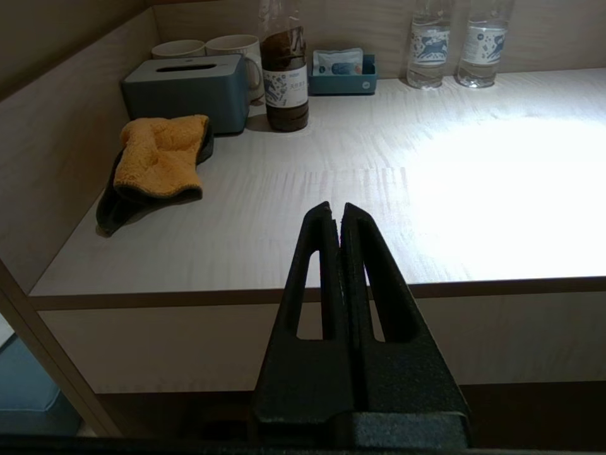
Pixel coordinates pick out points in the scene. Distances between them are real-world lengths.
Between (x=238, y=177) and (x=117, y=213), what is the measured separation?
15.0cm

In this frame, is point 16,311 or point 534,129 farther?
point 534,129

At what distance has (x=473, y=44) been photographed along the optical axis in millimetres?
685

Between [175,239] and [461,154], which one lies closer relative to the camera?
[175,239]

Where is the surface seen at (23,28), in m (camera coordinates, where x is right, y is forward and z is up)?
(-0.279, 0.407, 0.198)

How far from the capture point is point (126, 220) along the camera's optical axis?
18.39 inches

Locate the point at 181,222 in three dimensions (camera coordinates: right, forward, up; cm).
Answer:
(-13.5, 45.9, 0.6)

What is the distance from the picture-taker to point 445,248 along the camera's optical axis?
405mm

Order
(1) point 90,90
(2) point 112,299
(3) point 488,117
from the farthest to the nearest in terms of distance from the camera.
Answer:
(3) point 488,117
(1) point 90,90
(2) point 112,299

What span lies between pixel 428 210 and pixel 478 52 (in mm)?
390

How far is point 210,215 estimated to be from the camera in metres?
0.465

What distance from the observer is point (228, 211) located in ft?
1.541

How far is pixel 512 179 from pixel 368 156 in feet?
0.582

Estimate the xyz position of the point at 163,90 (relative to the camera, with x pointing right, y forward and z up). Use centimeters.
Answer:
(-19.4, 57.1, 19.1)

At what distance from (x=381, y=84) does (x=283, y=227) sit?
43.6 cm

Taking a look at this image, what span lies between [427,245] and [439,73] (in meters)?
0.433

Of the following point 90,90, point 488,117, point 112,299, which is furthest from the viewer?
point 488,117

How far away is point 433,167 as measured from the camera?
1.710 ft

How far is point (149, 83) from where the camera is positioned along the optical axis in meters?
0.566

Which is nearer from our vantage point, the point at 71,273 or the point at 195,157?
the point at 71,273

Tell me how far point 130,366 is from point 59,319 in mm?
91

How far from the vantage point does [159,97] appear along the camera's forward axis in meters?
0.577

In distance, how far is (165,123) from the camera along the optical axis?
500 millimetres
